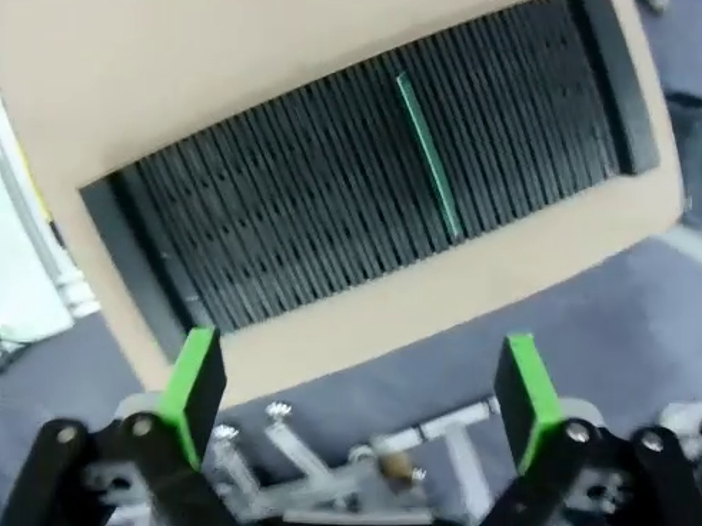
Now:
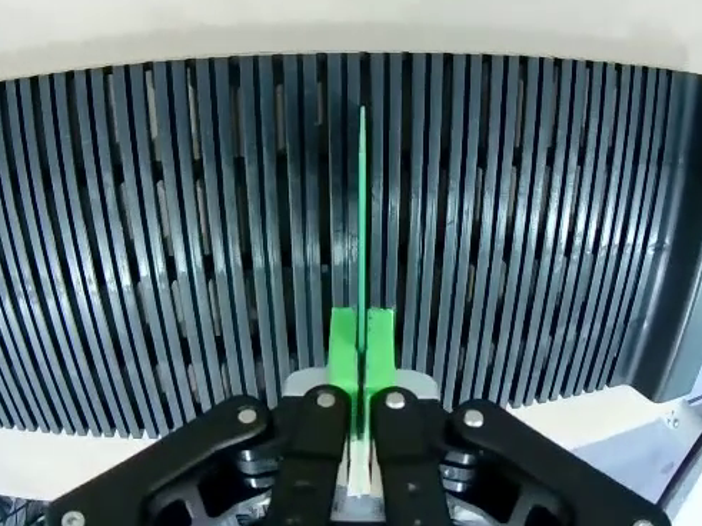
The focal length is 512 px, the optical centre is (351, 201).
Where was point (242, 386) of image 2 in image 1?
[382, 244]
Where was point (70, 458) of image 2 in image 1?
[291, 351]
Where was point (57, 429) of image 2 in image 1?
[283, 319]
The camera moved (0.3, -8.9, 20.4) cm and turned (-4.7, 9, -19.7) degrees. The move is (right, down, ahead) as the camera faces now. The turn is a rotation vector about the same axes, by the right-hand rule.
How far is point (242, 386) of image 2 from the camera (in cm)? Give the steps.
In image 1: (382, 244)
Lens distortion: too large to triangulate
Depth by eye ≈ 22.2 cm
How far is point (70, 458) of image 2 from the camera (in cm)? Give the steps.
In image 1: (291, 351)
Lens distortion: too large to triangulate
Depth by eye ≈ 24.3 cm
